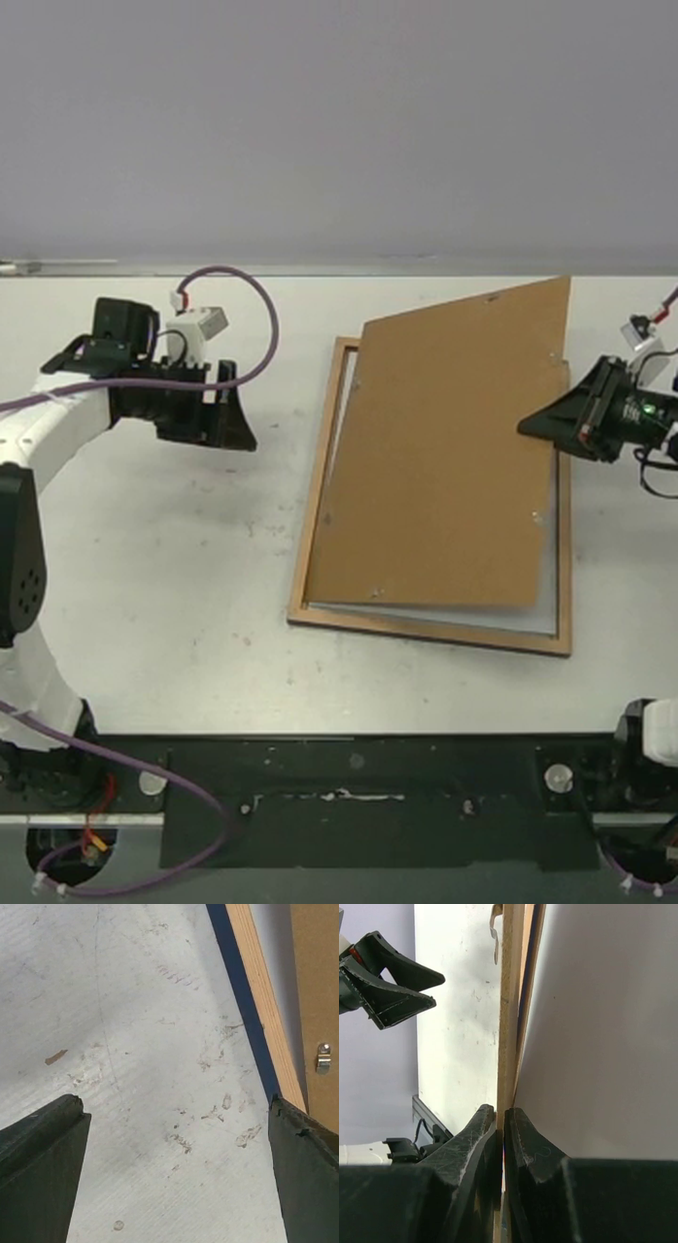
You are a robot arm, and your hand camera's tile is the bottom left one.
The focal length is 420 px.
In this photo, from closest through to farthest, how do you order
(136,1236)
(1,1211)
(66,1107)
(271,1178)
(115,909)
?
(1,1211) < (66,1107) < (115,909) < (136,1236) < (271,1178)

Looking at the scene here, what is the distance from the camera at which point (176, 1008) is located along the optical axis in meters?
0.240

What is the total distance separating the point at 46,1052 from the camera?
0.214 metres

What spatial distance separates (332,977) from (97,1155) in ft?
0.547

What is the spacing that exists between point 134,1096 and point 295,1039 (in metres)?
0.107

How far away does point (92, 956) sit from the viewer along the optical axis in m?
0.213

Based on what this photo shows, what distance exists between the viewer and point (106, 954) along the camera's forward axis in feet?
0.708

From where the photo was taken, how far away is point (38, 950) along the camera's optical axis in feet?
0.660

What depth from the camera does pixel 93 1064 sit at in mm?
226

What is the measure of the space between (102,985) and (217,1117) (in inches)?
4.38

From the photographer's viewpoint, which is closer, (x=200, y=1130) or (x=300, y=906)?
(x=300, y=906)

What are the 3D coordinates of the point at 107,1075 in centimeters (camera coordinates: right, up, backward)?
(-3.3, -0.1, -23.1)

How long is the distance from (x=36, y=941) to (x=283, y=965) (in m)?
0.144

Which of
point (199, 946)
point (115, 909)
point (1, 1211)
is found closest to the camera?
point (1, 1211)

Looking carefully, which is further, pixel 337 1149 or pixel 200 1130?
pixel 200 1130

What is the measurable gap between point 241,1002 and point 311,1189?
0.176m

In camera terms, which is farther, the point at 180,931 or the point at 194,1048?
the point at 194,1048

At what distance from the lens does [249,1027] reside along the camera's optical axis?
0.261 m

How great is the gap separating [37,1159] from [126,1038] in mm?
132

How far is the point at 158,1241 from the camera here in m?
0.271

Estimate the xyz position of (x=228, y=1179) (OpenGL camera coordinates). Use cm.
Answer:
(4.0, -7.1, -28.6)

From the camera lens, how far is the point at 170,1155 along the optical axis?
261mm

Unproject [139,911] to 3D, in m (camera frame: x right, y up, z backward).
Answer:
(-0.016, 0.085, -0.218)
